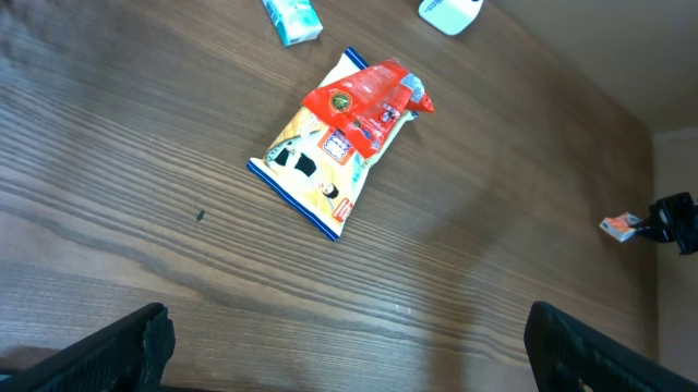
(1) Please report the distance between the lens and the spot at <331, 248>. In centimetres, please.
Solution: approximately 44.7 centimetres
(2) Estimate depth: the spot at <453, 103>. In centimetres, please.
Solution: approximately 58.8 centimetres
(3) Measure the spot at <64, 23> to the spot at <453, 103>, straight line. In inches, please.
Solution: approximately 20.2 inches
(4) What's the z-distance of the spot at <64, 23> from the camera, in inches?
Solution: approximately 13.6 inches
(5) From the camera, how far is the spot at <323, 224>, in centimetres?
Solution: approximately 41.9 centimetres
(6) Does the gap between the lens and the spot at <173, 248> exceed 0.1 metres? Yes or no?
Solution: yes
